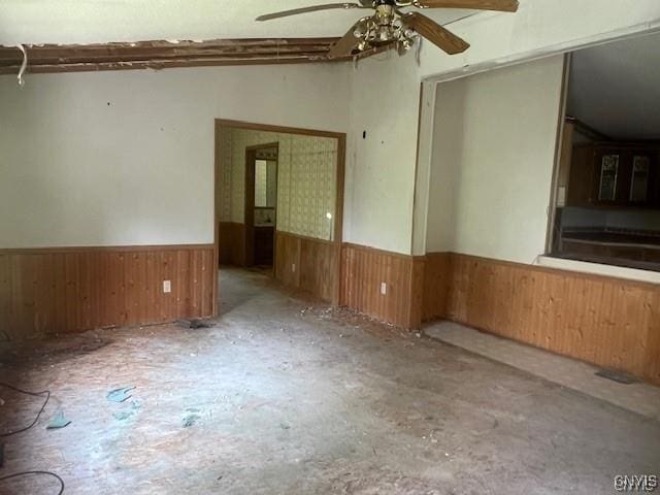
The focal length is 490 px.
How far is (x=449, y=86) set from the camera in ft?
17.0

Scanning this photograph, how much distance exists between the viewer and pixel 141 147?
15.4 ft

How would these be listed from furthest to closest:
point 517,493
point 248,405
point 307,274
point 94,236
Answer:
1. point 307,274
2. point 94,236
3. point 248,405
4. point 517,493

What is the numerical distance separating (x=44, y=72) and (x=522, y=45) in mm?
3941

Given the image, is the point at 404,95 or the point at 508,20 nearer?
the point at 508,20

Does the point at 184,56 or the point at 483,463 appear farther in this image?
the point at 184,56

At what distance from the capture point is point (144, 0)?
2.57 m

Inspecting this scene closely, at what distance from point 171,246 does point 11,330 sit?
1558mm

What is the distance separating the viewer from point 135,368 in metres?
3.73

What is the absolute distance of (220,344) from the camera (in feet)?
14.3

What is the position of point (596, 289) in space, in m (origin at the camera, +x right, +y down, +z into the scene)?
(2.26, 0.35, 4.12)

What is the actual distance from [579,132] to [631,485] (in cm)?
472

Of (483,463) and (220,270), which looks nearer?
(483,463)

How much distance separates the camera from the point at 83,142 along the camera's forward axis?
445 centimetres

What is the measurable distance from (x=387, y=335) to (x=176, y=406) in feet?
7.51

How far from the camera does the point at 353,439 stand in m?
2.78

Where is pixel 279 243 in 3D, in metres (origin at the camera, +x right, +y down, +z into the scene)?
(-0.75, -0.05, 7.29)

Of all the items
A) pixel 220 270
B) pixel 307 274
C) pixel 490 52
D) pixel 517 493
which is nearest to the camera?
pixel 517 493

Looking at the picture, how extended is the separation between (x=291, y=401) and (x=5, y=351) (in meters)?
2.54

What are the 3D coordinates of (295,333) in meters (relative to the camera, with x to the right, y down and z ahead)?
(-0.34, 0.85, 4.78)

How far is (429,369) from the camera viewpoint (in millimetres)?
3924

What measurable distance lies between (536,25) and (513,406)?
2.66 m

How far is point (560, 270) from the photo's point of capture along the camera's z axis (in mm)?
4406
